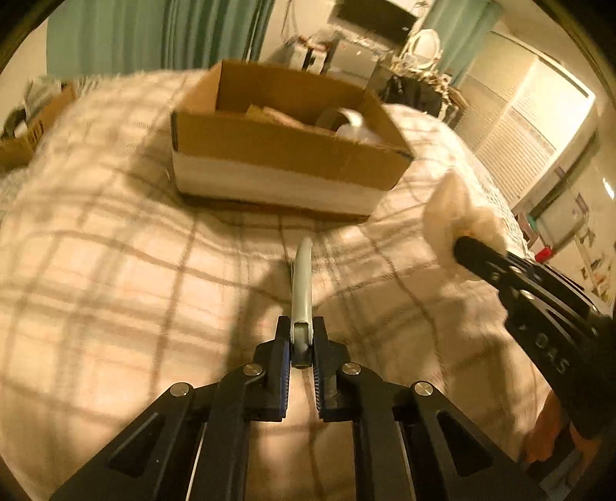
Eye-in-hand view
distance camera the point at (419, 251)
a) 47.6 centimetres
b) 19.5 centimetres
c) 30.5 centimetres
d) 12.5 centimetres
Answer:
b)
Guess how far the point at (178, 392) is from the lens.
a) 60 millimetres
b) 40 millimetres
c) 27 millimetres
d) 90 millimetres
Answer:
a)
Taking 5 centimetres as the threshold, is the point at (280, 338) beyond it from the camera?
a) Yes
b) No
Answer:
a)
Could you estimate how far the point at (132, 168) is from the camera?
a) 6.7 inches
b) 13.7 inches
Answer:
a)
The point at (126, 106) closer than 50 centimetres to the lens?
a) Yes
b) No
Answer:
a)
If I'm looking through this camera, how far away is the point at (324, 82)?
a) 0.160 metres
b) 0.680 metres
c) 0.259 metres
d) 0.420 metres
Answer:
c)
